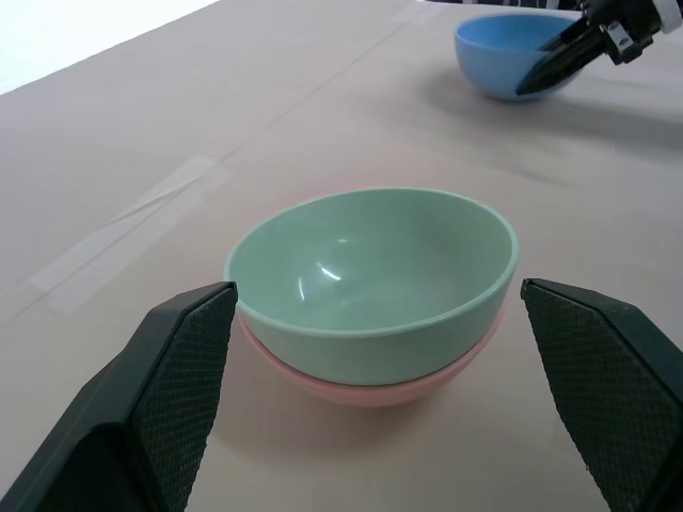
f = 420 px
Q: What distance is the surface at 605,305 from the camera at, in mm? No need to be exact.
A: 76
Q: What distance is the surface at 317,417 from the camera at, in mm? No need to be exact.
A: 214
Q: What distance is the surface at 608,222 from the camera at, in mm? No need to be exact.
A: 293
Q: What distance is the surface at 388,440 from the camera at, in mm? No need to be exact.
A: 201
